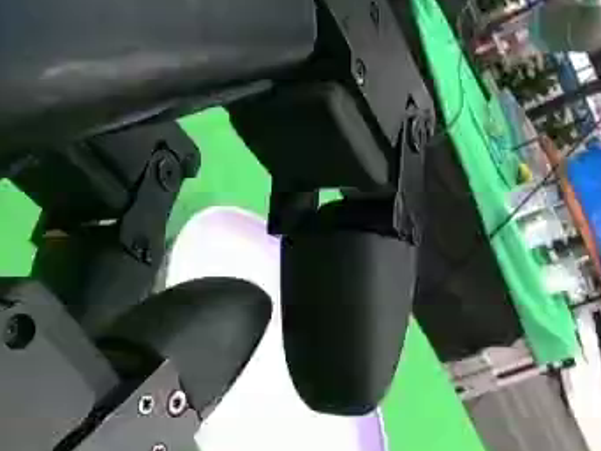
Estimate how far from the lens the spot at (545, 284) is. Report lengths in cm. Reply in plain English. In this image, the depth of the spot at (545, 284) is roughly 110.4 cm.
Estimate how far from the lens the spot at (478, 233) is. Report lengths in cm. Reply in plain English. In this image, the depth of the spot at (478, 233) is roughly 107.6 cm.
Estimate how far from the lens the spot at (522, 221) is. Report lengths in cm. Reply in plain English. In this image, the depth of the spot at (522, 221) is roughly 110.8 cm.
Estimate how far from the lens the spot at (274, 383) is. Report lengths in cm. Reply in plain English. In this image, the depth of the spot at (274, 383) is roughly 36.9 cm.
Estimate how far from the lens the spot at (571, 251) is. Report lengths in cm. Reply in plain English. In this image, the depth of the spot at (571, 251) is roughly 115.5 cm.
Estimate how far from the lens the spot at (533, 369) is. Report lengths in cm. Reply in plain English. In this image, the depth of the spot at (533, 369) is roughly 113.4 cm.
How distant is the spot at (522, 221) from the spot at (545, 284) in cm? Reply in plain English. The distance separating the spot at (545, 284) and the spot at (522, 221) is roughly 11.0 cm.
